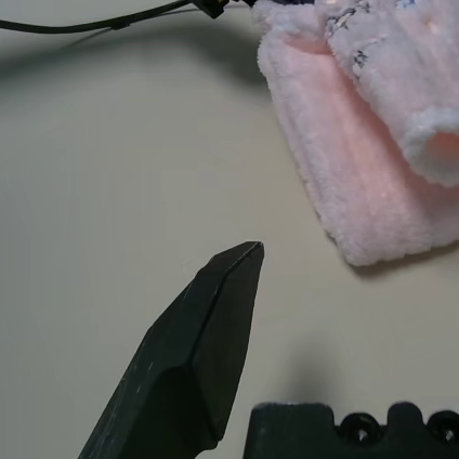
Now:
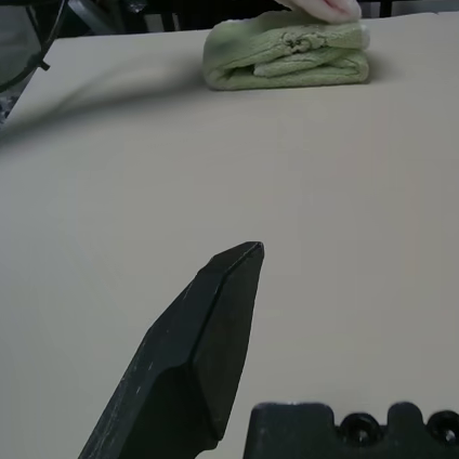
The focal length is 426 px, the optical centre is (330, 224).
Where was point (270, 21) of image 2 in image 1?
out of view
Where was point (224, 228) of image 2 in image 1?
[196, 93]
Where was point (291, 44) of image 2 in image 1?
out of view
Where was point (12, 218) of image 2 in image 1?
out of view
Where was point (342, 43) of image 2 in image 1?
out of view
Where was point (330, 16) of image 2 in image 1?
out of view
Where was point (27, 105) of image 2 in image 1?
out of view
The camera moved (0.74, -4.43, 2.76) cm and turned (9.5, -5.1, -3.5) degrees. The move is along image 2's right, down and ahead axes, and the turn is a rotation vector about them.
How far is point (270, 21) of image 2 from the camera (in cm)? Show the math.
In image 1: out of view, so can't triangulate
Depth ≈ 47.1 cm
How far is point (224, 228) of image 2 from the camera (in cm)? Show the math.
In image 1: (196, 93)
Lens distortion: small
With the camera's turn undone = (196, 93) rotated by (-9.5, 5.1, 3.5) degrees = (246, 163)
Disparity in y = 163 − 228 = -65 px
Pixels from centre = 163 − 224 = -61 px
Depth = (focal length × move down − pixels from centre × move ahead) ÷ disparity = (426 × (-4.43) − (-61) × 2.76) ÷ (-65) = (-1887.18 − (-168.36)) ÷ (-65) = -1718.82 ÷ (-65) = 26.4 cm
